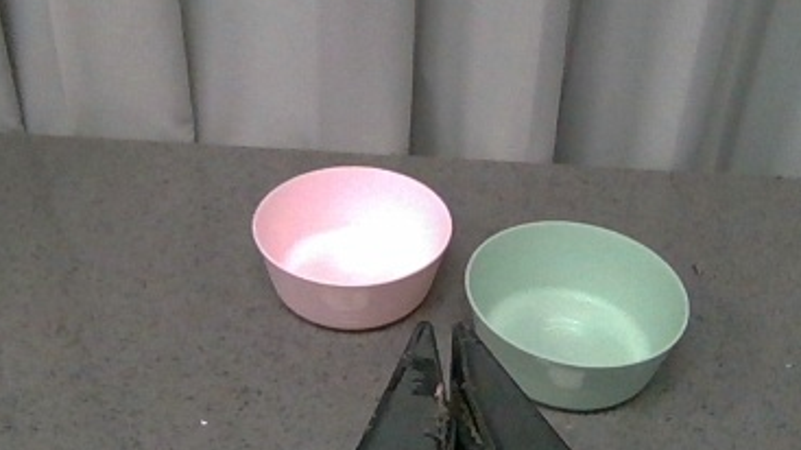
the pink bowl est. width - 113 mm
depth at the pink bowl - 575 mm
